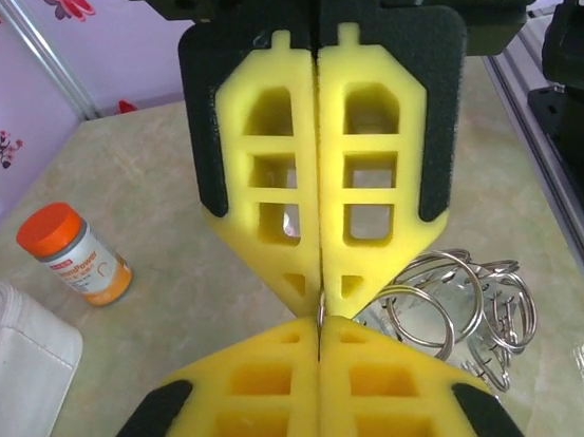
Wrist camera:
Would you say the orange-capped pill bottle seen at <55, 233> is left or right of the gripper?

For the orange-capped pill bottle seen at <55, 233>, it's left.

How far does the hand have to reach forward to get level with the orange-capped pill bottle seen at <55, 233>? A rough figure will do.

The orange-capped pill bottle seen at <55, 233>: 9 in.

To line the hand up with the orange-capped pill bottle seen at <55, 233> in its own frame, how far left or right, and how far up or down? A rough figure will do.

To line the gripper up with the orange-capped pill bottle seen at <55, 233> in its own frame, it should move 9 in to the left and 6 in down.

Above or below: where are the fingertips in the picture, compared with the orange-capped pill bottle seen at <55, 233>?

In the picture, the fingertips are below the orange-capped pill bottle seen at <55, 233>.

